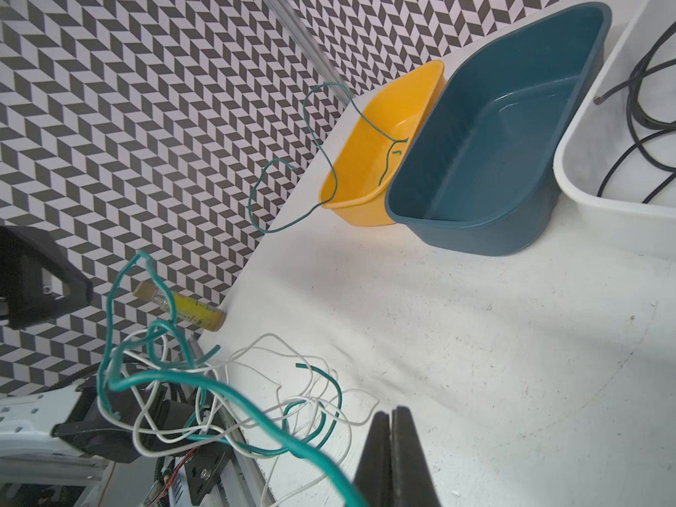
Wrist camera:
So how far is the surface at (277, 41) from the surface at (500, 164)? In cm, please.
71.1 cm
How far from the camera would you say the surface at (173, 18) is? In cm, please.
66.9 cm
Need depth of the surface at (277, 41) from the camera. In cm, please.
78.0 cm
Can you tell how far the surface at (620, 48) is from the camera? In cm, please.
19.7 cm
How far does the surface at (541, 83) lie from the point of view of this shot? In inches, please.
12.5 in
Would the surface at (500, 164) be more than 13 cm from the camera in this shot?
yep
